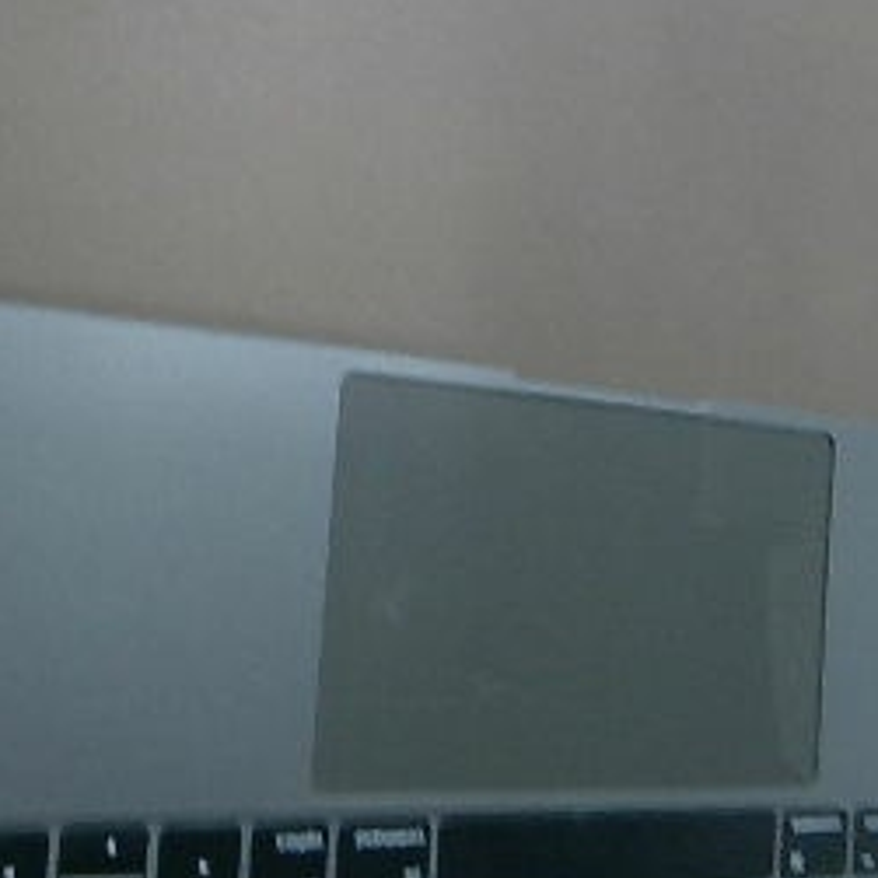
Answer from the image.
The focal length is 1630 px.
For the trackpad @ (x=568, y=613), the width is 86 millimeters.
The trackpad @ (x=568, y=613) appears at a camera distance of 357 millimeters.
